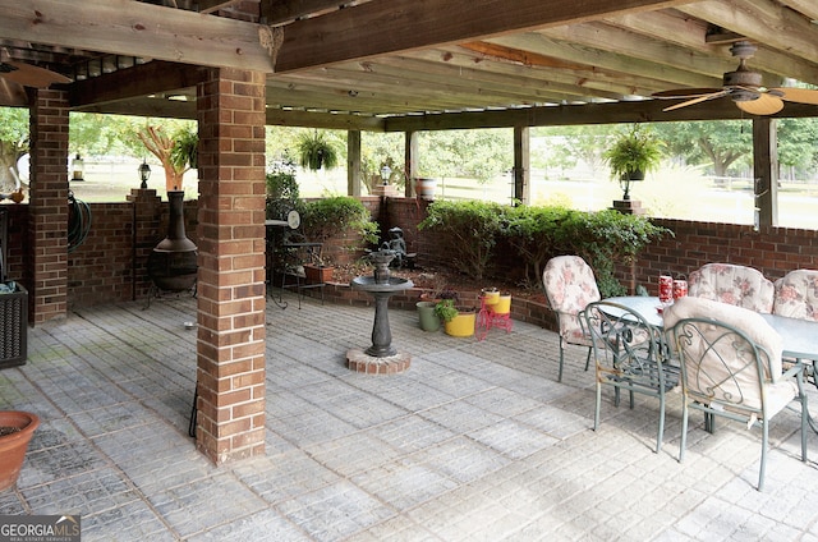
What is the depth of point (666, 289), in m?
4.504
